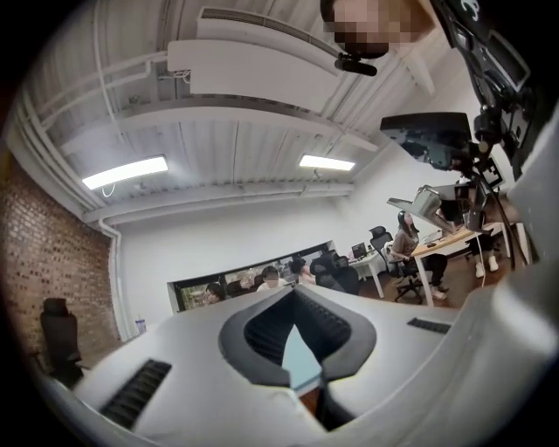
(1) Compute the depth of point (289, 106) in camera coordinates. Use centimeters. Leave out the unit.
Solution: 149.9
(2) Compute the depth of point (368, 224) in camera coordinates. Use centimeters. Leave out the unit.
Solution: 274.0
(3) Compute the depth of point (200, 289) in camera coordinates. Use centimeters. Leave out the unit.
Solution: 176.5
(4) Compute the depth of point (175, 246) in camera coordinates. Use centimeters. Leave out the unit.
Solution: 173.9
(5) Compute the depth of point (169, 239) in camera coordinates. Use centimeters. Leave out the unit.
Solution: 174.0
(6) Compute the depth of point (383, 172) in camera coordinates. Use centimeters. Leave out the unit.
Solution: 231.5
